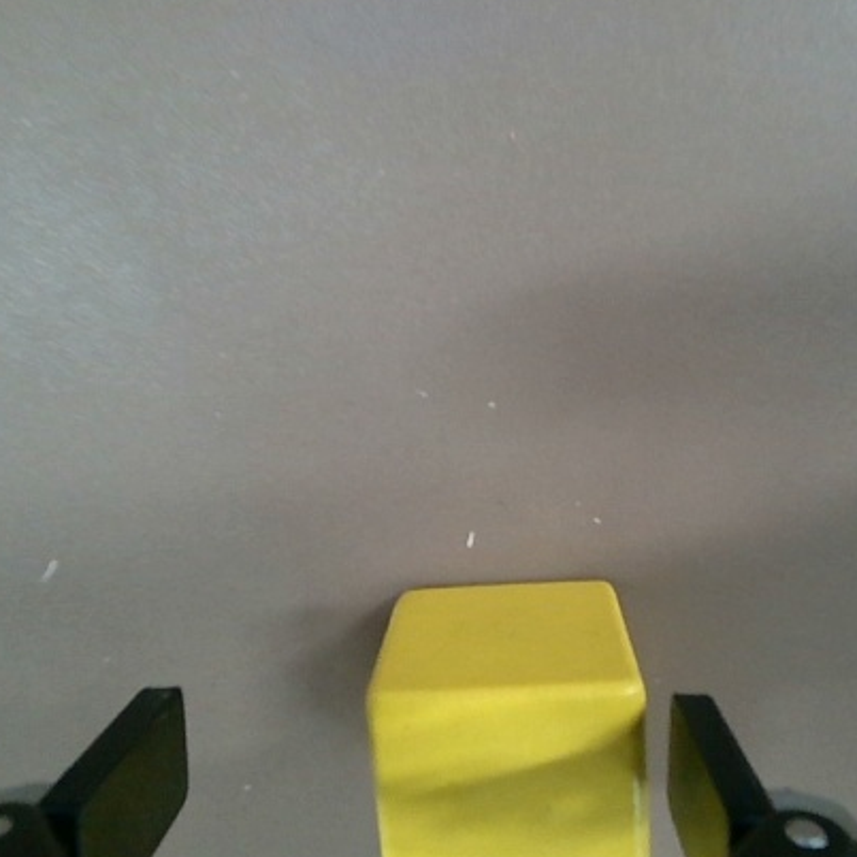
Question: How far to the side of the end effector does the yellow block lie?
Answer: right 1.4 centimetres

